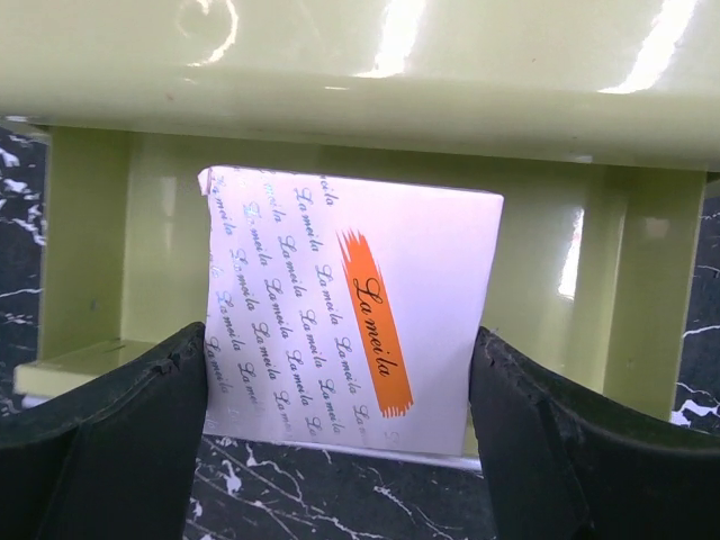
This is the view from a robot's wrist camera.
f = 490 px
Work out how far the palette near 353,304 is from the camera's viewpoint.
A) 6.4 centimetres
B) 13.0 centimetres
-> B) 13.0 centimetres
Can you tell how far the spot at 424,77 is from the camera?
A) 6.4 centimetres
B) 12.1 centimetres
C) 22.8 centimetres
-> B) 12.1 centimetres
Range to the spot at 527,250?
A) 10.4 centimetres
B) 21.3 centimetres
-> B) 21.3 centimetres
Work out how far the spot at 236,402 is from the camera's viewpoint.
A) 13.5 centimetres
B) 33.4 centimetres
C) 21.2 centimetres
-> A) 13.5 centimetres
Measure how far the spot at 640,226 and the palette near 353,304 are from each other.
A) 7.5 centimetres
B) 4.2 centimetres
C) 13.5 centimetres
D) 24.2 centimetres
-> C) 13.5 centimetres
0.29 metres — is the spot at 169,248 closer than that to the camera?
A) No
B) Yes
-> B) Yes
